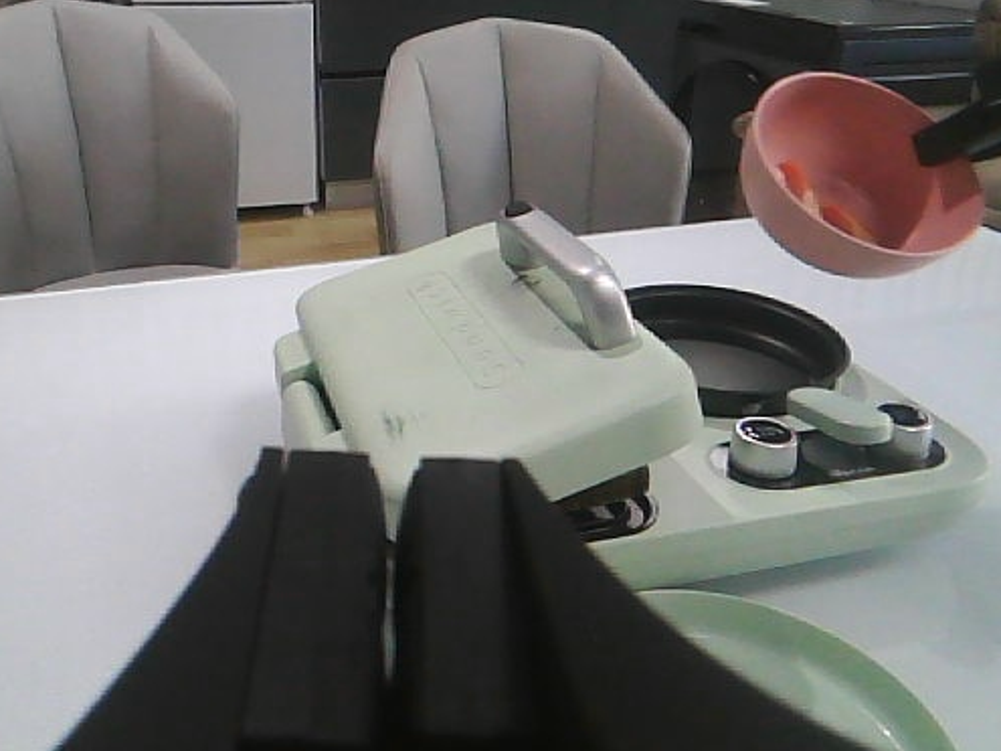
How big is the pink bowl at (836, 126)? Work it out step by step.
True size ≈ 12.9 cm
Edge pixels: (769, 88), (928, 263)
Apparent size = √((928 - 769)² + (263 - 88)²) = 236 px
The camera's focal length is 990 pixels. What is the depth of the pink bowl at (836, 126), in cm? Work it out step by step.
Depth = focal length × true size / apparent size = 990 × 12.9 / 236 = 54.1 cm
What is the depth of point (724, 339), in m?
0.695
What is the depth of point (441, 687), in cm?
8.0
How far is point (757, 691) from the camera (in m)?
0.070
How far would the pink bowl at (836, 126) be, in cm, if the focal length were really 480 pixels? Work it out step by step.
Depth = focal length × true size / apparent size = 480 × 12.9 / 236 = 26.2 cm
